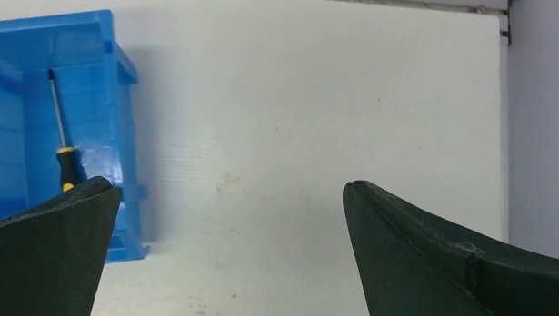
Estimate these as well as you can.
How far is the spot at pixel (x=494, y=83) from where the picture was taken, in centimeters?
Roughly 51.2 centimeters from the viewpoint.
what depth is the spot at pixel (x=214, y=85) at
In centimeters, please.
I'd say 46.3 centimeters.
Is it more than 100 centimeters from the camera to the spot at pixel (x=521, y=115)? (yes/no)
No.
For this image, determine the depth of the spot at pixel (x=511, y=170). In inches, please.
Maybe 21.4 inches.
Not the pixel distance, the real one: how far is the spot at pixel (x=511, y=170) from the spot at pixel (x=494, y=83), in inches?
4.6 inches
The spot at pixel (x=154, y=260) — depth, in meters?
Around 0.442 meters.
